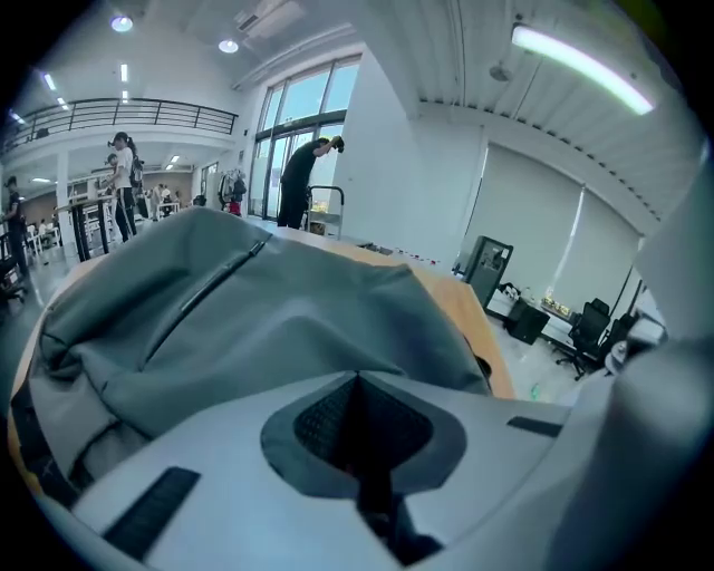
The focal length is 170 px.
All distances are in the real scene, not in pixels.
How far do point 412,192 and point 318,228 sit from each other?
1.762m

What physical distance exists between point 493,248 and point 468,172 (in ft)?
4.064

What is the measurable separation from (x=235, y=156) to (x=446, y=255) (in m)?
6.588

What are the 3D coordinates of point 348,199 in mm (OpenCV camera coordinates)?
(-124, -1613, 2831)

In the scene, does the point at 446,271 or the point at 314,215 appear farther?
the point at 446,271

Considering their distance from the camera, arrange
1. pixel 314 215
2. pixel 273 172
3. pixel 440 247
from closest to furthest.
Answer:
pixel 314 215 → pixel 440 247 → pixel 273 172

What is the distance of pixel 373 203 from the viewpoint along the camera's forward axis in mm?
2669

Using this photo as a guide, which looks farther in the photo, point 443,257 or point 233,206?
point 233,206

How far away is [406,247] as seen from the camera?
2.650 m

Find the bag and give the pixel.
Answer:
[279,323]

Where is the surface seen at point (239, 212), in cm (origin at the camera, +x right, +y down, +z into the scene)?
(-369.6, -241.5, 447.4)

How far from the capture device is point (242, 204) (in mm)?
4445

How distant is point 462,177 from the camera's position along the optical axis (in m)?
1.939

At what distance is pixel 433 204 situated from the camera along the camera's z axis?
2256 millimetres

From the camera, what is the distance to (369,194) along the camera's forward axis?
2.645 meters

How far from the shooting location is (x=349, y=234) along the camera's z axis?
10.001 feet

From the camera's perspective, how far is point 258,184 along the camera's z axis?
13.748 ft

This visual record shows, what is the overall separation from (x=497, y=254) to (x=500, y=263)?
0.114 meters
